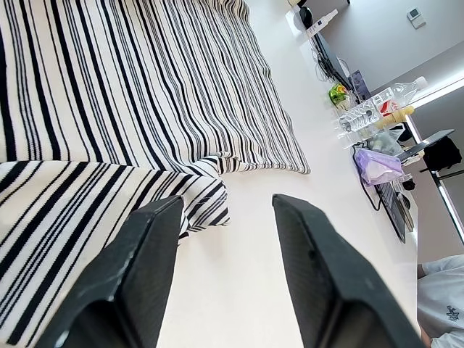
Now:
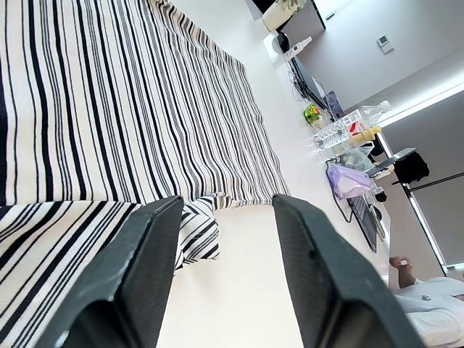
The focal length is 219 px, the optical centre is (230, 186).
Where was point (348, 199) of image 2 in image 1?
[376, 186]
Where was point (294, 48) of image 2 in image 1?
[318, 22]
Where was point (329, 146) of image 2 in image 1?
[357, 129]
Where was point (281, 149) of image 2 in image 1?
[306, 131]
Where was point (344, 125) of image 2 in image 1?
[373, 105]
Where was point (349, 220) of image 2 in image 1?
[377, 208]
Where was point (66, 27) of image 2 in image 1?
out of view
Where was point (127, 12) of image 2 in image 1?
out of view
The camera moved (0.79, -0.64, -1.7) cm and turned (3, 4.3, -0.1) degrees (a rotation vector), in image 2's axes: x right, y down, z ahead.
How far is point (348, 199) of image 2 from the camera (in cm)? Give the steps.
Match in image 1: (376, 186)
Lens distortion: small
Corrected for the turn = (376, 186) rotated by (-3, -4.3, 0.1) degrees = (354, 197)
Parallax in x = 354 - 348 = 6 px, too small to triangulate
Depth by eye ≈ 77.4 cm
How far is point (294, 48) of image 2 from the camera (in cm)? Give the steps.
Match in image 1: (318, 22)
Lens distortion: small
Corrected for the turn = (318, 22) rotated by (-3, -4.3, 0.1) degrees = (297, 43)
Parallax in y = 43 - 48 = -5 px, too small to triangulate
Depth by eye ≈ 88.3 cm
